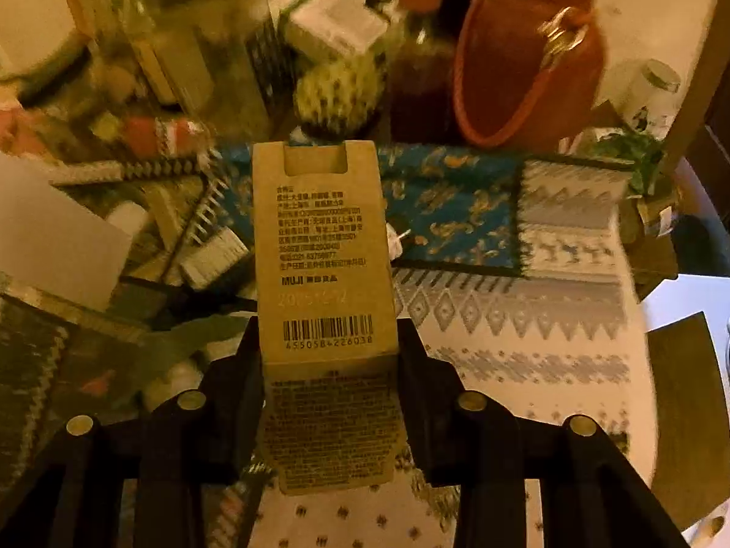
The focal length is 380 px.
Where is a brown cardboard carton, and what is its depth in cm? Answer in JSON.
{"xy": [329, 339], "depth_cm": 10.1}
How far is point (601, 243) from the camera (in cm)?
23.5
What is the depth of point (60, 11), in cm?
55.2
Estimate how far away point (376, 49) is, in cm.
35.9
